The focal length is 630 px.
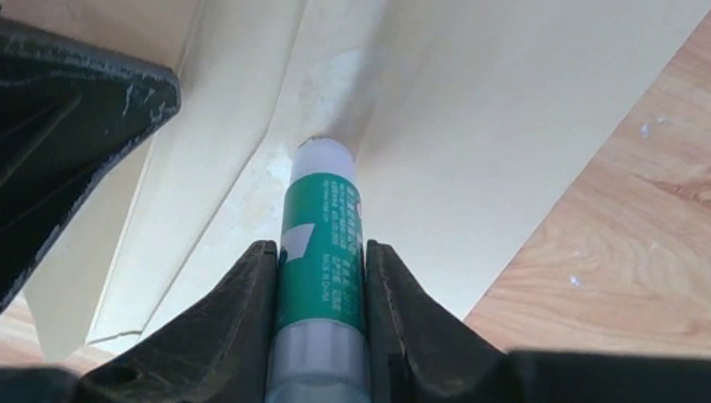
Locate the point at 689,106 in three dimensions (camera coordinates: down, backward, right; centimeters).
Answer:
(-2.4, -16.3, 8.5)

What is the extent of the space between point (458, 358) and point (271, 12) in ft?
0.339

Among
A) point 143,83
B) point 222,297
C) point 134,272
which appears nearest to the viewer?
point 222,297

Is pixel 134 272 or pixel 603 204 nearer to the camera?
pixel 603 204

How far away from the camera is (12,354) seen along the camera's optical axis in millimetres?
230

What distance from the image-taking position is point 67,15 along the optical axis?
0.510 ft

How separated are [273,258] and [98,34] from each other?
78 millimetres

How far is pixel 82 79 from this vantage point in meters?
0.125

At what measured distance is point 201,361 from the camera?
0.259 feet

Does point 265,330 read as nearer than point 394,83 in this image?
Yes

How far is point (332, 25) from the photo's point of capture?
0.154 meters

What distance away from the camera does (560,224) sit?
0.607 ft

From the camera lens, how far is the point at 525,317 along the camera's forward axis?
205 mm

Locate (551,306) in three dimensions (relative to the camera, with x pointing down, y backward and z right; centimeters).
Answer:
(3.3, -20.2, 6.2)

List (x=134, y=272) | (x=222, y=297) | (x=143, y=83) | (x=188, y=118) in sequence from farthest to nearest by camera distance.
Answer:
(x=134, y=272) > (x=188, y=118) > (x=143, y=83) > (x=222, y=297)

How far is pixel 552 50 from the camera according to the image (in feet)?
0.511

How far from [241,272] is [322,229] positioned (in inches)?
0.93

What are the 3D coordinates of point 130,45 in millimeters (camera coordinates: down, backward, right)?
(-41, -159, -59)

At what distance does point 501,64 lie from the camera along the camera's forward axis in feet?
0.519

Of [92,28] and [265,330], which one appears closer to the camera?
[265,330]

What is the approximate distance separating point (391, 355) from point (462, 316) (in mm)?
126

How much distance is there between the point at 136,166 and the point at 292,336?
0.296ft

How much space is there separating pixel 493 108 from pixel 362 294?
6.6 cm
